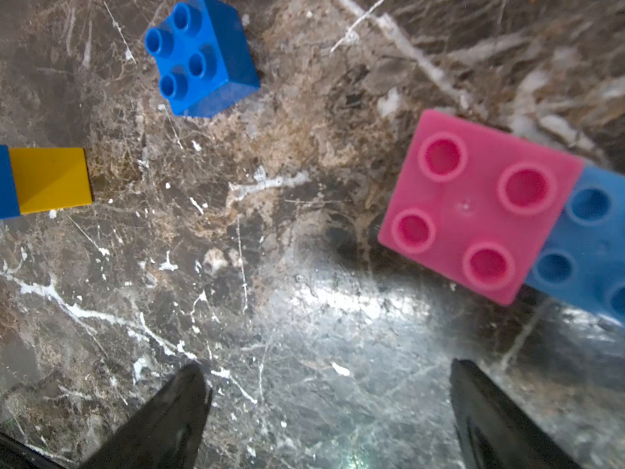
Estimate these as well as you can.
- For a grab at the centre of this view, which way should the robot correct to get the studded blue brick at (199, 49), right or left?
- Left.
- A crop window is centered on the red lego block at (484, 186). To re-center it on the studded blue brick at (199, 49), which way should it slide, right or left?
- Left.
- If the rule is 'grab the studded blue brick at (199, 49) unless it is closer to the camera than the red lego block at (484, 186)', should the studded blue brick at (199, 49) be grabbed?
- Yes.
- To get the studded blue brick at (199, 49) sharp after focusing on the red lego block at (484, 186), would the focus have to move farther out?
- Yes.
